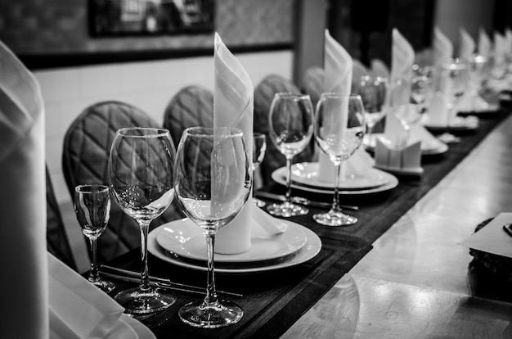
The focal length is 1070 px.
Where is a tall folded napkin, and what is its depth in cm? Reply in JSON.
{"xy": [240, 118], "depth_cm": 144.9}
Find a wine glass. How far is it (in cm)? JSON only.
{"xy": [212, 204], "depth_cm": 128.6}
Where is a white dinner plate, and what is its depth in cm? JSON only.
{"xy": [265, 266], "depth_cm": 143.4}
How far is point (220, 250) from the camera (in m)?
1.480
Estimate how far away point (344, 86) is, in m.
1.933
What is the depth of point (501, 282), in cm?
148.4
